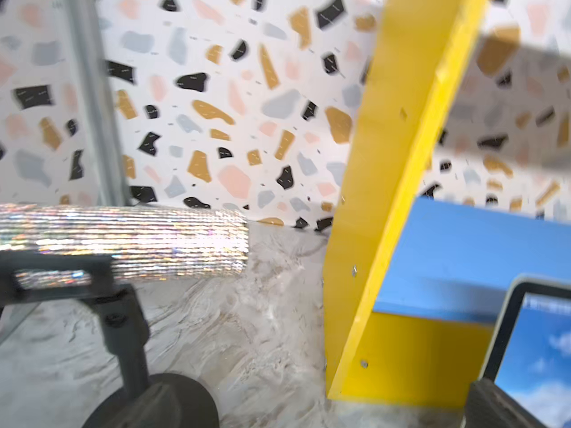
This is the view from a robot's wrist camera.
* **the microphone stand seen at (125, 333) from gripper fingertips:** 0.141 metres
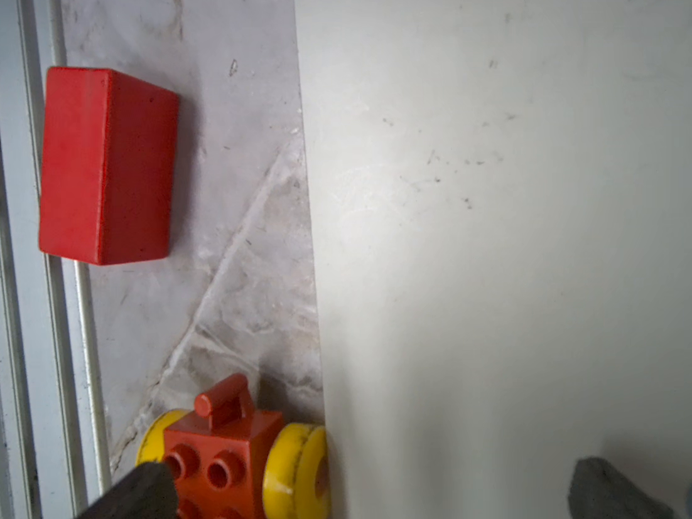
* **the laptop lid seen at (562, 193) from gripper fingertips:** 0.080 metres
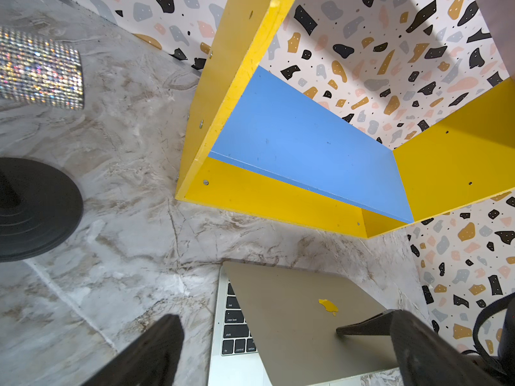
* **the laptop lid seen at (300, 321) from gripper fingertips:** 0.204 metres
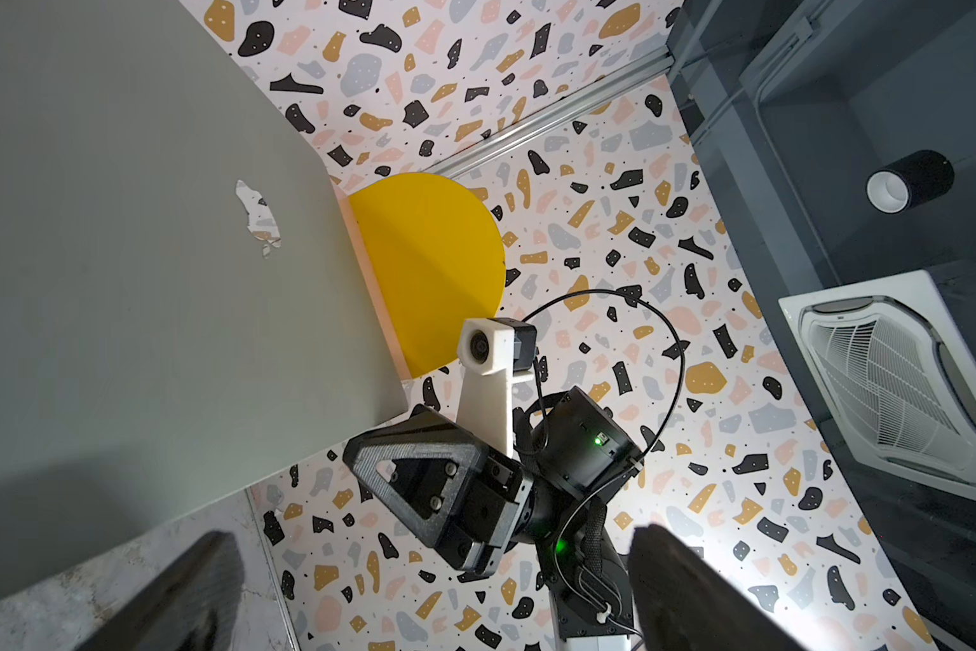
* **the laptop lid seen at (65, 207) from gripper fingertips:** 0.116 metres
